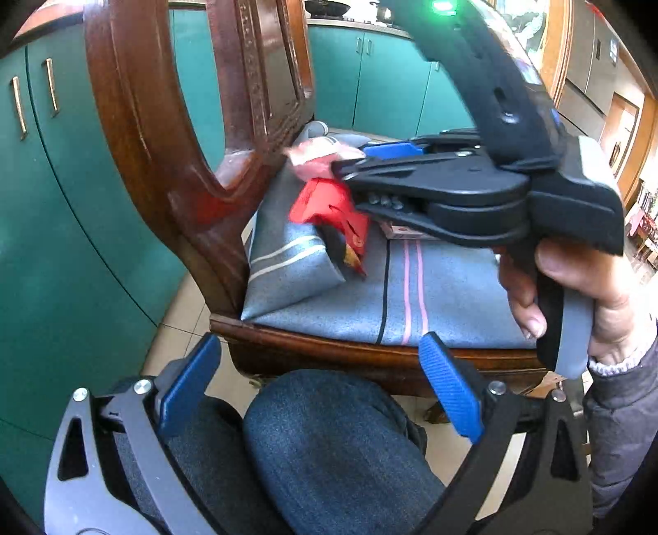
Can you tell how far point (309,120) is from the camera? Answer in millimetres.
Approx. 370 mm
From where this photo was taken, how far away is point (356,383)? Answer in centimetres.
Approx. 19.0 cm
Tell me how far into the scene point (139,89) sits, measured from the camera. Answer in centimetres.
Approx. 6.3 cm
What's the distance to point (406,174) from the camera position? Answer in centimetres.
Approx. 8.9 cm
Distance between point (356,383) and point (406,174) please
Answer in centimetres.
Approx. 16.7 cm
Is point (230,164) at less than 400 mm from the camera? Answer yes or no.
Yes
